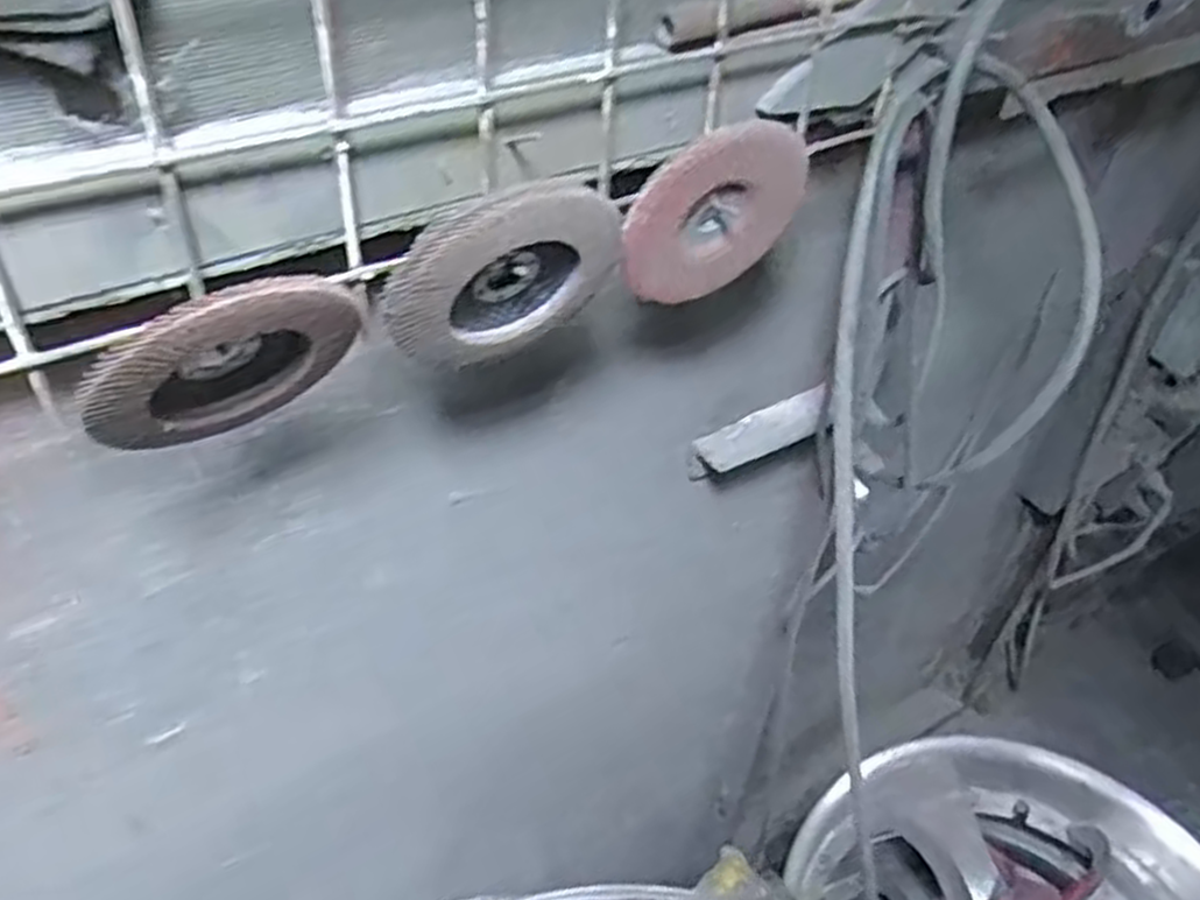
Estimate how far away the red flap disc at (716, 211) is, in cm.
42.5
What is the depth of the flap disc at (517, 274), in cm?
36.4
